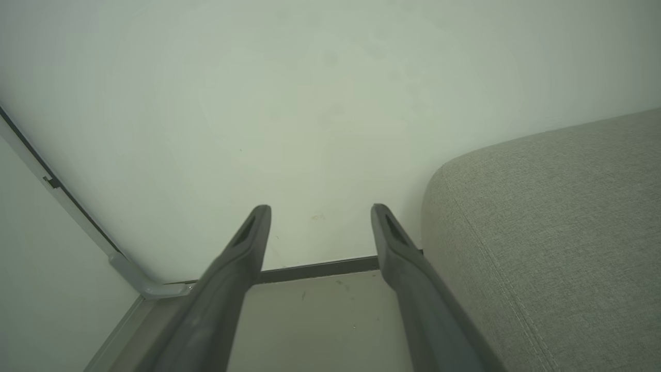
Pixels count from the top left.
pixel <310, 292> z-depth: 29.2 in
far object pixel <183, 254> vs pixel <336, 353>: Pixel <183, 254>
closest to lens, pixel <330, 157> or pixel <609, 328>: Pixel <609, 328>
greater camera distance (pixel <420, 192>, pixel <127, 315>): Pixel <127, 315>
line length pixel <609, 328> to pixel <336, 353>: 20.3 in
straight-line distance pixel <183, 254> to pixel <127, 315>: 10.2 in
